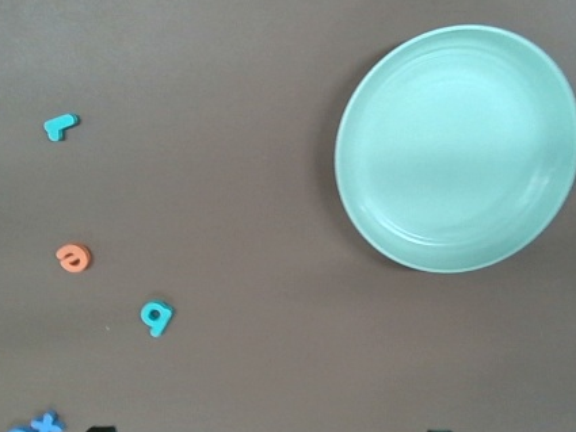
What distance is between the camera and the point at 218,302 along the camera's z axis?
48.3 cm

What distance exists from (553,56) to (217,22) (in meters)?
0.270

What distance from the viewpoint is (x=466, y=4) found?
414mm

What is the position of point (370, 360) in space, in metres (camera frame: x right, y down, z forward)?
(0.080, 0.140, 0.496)

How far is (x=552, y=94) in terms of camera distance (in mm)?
412

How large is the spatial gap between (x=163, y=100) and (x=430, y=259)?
0.260 metres

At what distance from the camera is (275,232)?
464 mm

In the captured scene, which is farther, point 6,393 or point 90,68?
point 6,393

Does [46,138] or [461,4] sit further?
[46,138]

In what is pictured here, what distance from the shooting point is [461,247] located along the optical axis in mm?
453

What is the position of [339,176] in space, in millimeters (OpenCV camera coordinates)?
(42, -31, 422)

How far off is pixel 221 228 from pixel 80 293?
0.477 ft

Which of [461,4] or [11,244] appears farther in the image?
[11,244]

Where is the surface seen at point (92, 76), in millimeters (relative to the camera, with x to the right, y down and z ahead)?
(-156, -111, 434)

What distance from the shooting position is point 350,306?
1.581 feet

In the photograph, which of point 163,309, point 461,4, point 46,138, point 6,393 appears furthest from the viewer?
point 6,393

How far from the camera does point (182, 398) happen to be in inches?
20.11

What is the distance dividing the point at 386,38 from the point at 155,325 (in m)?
0.320

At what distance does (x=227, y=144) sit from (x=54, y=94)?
0.470 feet

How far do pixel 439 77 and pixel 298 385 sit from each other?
1.015ft

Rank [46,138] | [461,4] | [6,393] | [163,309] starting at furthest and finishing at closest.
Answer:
[6,393] → [163,309] → [46,138] → [461,4]

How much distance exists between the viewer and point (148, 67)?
43.1 cm

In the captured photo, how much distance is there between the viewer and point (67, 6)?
0.421 m
